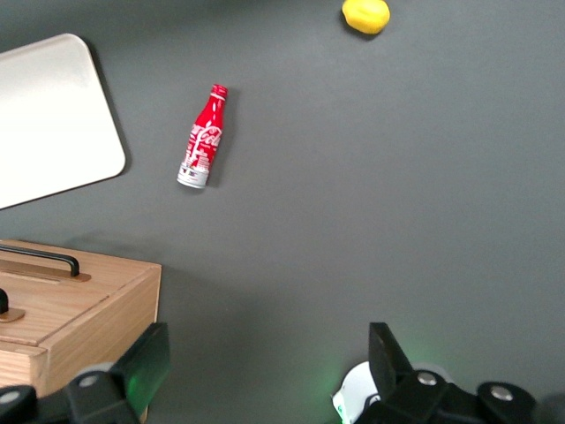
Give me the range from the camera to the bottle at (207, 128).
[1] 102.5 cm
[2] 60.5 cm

2

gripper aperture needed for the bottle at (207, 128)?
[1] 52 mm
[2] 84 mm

1

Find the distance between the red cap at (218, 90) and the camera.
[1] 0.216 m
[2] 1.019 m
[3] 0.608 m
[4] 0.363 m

3

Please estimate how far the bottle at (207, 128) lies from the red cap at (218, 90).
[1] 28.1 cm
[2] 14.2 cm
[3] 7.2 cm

3

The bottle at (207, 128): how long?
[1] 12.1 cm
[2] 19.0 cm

2

